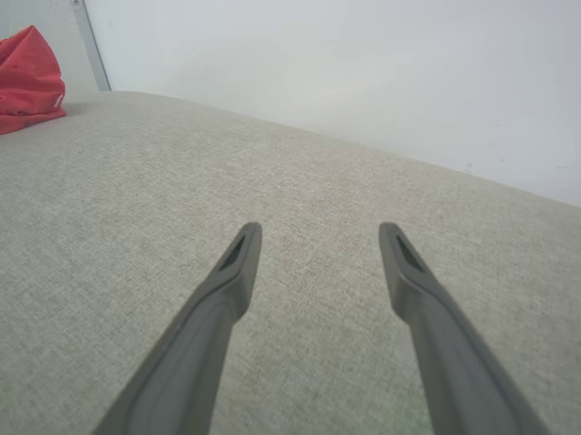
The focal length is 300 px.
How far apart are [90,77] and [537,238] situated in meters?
1.067

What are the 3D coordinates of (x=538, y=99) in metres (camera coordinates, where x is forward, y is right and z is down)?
(0.334, 0.311, -0.149)

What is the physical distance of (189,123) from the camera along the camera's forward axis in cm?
36.7

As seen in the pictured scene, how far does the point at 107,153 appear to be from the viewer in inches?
11.12

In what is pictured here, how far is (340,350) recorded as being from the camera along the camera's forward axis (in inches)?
5.01

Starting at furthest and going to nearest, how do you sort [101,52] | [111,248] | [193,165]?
1. [101,52]
2. [193,165]
3. [111,248]

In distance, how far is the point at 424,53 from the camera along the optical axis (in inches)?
15.18

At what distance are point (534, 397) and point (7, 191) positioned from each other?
0.349 meters

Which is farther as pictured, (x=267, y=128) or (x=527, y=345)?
(x=267, y=128)

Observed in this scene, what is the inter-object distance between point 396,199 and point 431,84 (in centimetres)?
27.3

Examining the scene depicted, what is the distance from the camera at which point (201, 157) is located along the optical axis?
27.7 cm

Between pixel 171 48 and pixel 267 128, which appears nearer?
pixel 267 128

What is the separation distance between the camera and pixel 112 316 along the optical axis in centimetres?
14.4

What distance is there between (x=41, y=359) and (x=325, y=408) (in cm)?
12.1

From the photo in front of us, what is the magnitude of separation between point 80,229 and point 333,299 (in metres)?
0.165

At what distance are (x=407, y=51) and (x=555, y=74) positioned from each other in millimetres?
187

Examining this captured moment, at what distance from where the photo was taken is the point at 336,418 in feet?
0.350

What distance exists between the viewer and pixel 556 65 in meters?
0.308

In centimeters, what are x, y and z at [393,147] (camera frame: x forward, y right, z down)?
(47.2, 16.9, -11.7)

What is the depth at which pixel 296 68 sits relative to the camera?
510 millimetres

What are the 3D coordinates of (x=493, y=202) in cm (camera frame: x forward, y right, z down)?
(23.2, 17.1, -1.3)

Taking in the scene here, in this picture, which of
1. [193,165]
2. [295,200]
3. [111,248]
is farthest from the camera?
[193,165]

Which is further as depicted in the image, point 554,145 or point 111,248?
point 554,145
